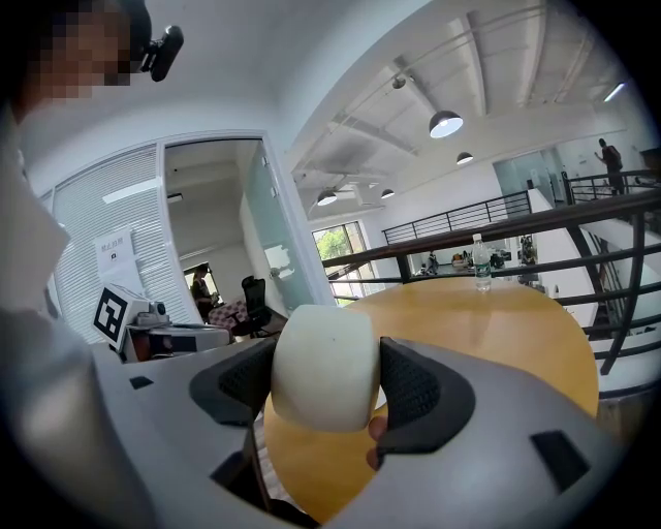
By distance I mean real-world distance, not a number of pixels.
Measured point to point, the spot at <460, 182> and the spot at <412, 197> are 2.301 meters apart.
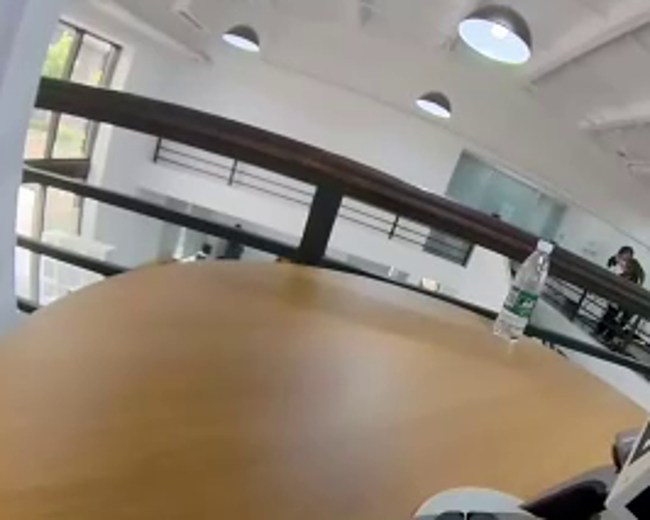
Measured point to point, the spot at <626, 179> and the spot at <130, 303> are 8.260 meters apart.
